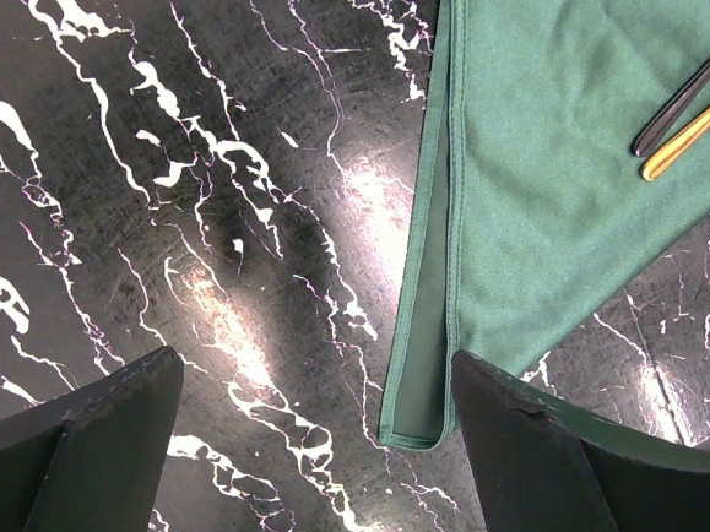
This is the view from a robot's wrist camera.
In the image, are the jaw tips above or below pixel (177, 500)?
above
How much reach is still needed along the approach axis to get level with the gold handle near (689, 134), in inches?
5.9
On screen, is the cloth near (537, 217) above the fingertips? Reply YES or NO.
YES
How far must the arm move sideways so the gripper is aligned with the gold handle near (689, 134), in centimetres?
right 19.6
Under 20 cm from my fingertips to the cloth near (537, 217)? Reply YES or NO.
YES
